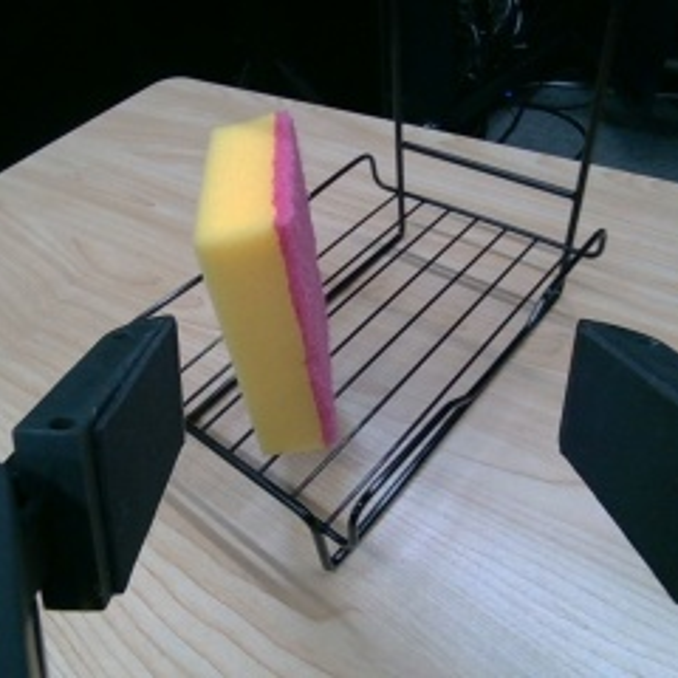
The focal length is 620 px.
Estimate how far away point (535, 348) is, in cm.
31.1
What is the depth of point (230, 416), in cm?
30.9
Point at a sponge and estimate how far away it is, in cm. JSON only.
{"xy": [264, 283], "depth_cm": 18.0}
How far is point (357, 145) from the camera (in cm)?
47.9
